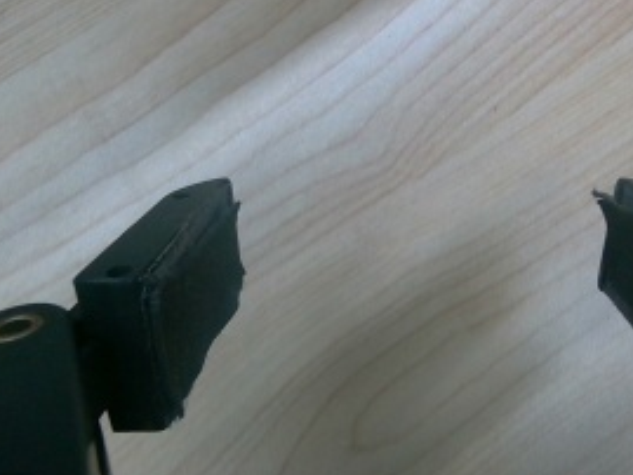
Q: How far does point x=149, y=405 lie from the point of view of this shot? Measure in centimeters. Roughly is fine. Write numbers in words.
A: eight centimetres
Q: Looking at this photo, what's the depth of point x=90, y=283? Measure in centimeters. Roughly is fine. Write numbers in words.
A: seven centimetres
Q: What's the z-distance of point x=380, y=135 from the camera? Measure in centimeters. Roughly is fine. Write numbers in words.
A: thirteen centimetres
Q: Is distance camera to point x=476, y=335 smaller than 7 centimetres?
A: no
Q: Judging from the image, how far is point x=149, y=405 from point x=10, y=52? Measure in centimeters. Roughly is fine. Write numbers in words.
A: twelve centimetres
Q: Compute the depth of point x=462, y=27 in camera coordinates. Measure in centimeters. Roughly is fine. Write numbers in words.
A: fourteen centimetres
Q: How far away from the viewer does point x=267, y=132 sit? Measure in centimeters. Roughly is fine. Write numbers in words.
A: fourteen centimetres
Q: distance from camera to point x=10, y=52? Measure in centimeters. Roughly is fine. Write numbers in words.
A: fifteen centimetres
